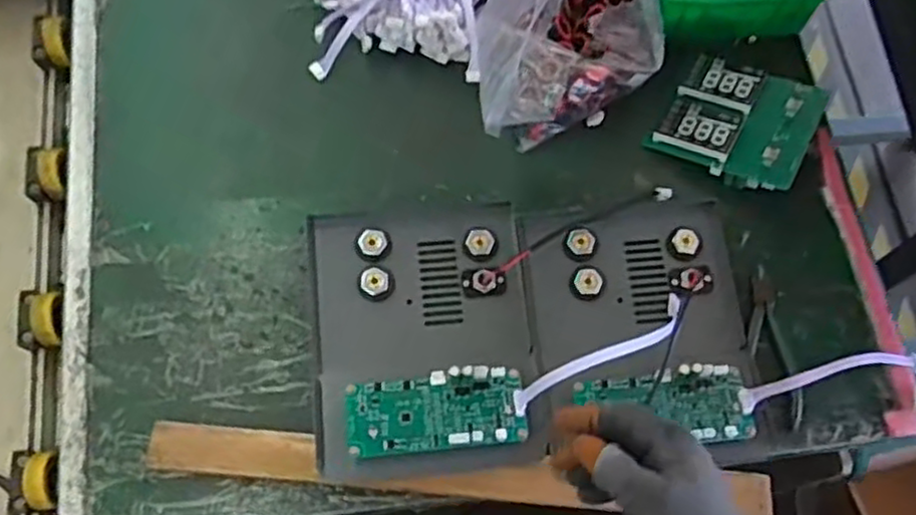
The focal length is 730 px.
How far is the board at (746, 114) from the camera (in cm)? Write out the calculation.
Edge pixels: (676, 92), (807, 150)
Physical size ≈ 13.4 cm
Size in the image = √((807 − 676)² + (150 − 92)²) = 143 px
Distance = focal length × physical size / size in the image = 730 × 13.4 / 143 = 68.4 cm
